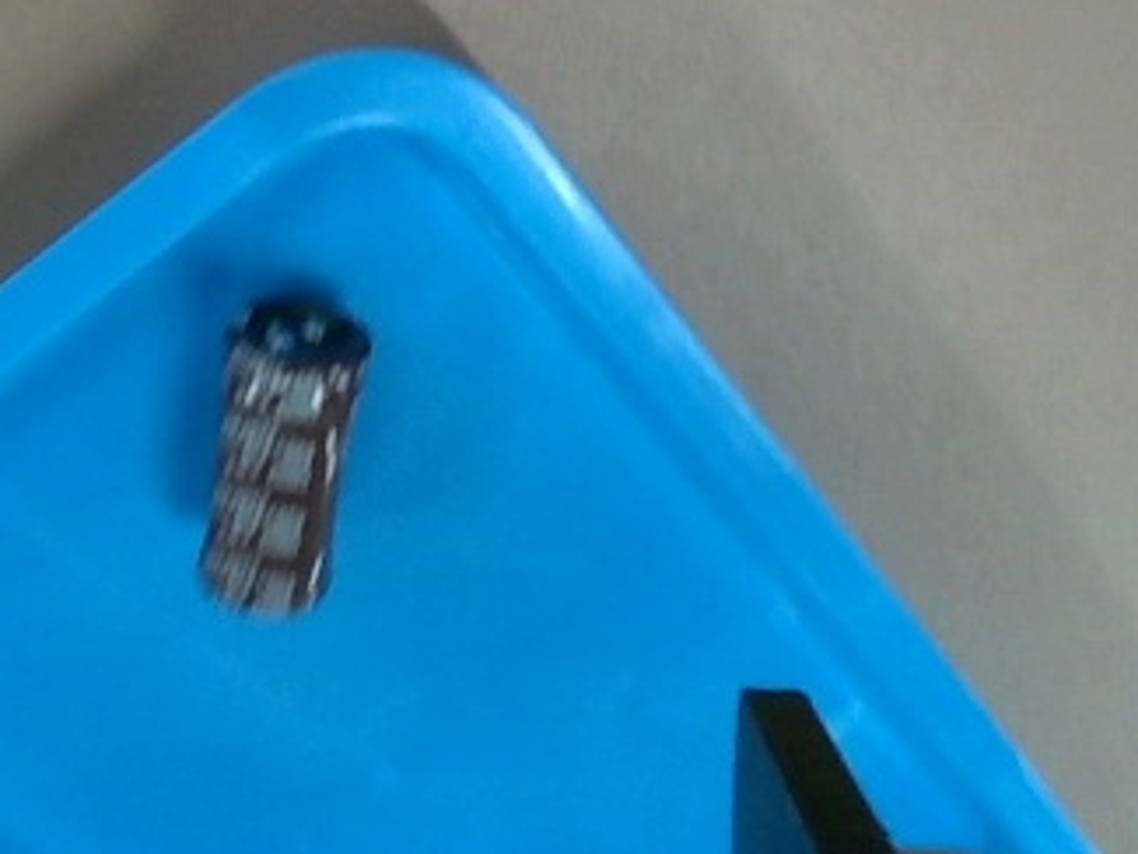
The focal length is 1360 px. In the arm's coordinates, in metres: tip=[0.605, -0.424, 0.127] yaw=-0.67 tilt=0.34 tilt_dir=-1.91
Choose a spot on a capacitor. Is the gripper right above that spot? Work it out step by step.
Capacitor: at (281, 460)
Spot straight below the gripper: (302, 356)
Gap right in the picture ≈ -0.005 m
Gap up in the picture ≈ -0.022 m
Picture right, in the arm's axes = (cos(yaw), sin(yaw)) = (cos(-0.67), sin(-0.67)) = (0.784, -0.621)
Picture up, in the arm's axes = (-sin(yaw), cos(yaw)) = (0.621, 0.784)
Move = gap right × picture right + gap up × picture up = -0.005 × (0.784, -0.621) + (-0.022) × (0.621, 0.784) = (-0.018, -0.014) m
New position = tip + move = (0.605, -0.424) + (-0.018, -0.014) = (0.587, -0.438) m
Length of the move = √((-0.018)² + (-0.014)²) = 0.023 m
Lined up (within 0.02 m)? 0.023 ≥ 0.02, so no
